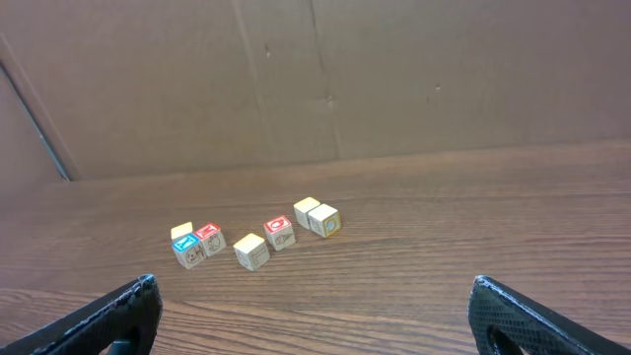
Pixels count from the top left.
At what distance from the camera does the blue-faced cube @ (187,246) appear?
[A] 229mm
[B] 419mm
[B]
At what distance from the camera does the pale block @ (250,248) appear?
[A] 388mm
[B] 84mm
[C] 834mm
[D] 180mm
[A]
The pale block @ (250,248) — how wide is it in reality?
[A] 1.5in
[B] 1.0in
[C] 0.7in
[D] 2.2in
[A]
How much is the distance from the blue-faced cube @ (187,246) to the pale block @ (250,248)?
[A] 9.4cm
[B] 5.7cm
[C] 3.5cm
[A]
